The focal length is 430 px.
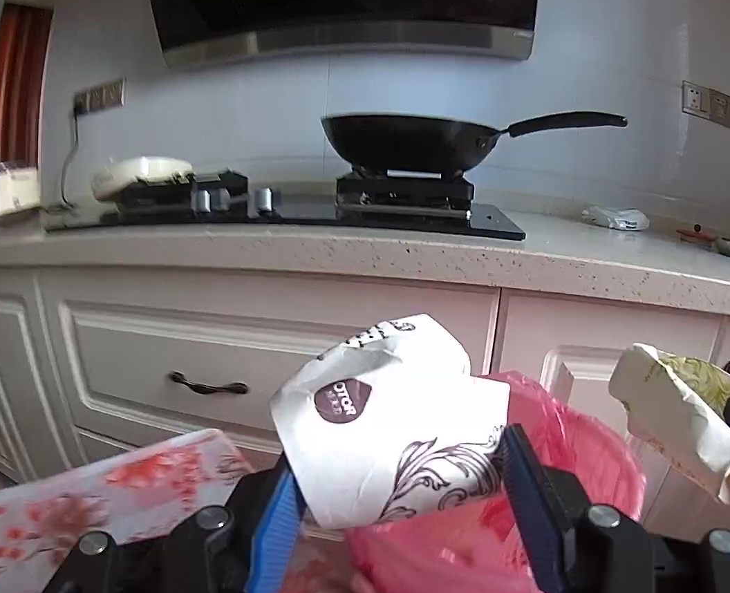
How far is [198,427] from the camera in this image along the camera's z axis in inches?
23.15

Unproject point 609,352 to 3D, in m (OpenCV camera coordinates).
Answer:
(0.281, 0.061, 0.433)

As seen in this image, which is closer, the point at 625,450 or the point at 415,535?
the point at 415,535

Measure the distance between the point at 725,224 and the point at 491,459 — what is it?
1.170 metres

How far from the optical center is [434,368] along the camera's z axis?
0.118 metres

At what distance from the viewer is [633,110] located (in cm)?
80.5

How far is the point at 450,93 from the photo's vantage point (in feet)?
2.942

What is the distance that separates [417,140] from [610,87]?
23.66 inches

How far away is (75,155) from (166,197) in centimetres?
82.6

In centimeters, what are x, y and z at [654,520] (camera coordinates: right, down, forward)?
(44.5, 34.4, 48.3)

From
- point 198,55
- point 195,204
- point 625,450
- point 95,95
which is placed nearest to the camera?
point 625,450

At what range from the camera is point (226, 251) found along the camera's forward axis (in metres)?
0.463

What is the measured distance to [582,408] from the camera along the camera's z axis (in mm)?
455

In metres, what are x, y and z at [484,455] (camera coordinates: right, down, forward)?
(0.032, 0.043, 0.106)

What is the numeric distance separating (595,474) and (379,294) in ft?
0.936

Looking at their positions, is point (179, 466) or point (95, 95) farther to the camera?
point (95, 95)

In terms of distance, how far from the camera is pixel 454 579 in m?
0.194

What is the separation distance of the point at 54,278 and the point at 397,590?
67.5 centimetres

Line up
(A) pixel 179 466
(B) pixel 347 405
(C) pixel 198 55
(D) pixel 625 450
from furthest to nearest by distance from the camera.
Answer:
(C) pixel 198 55, (A) pixel 179 466, (D) pixel 625 450, (B) pixel 347 405

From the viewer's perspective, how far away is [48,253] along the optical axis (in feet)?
1.753

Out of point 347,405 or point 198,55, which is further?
point 198,55

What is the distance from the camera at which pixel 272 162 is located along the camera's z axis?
1.027 metres

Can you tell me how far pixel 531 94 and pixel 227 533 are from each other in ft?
3.361
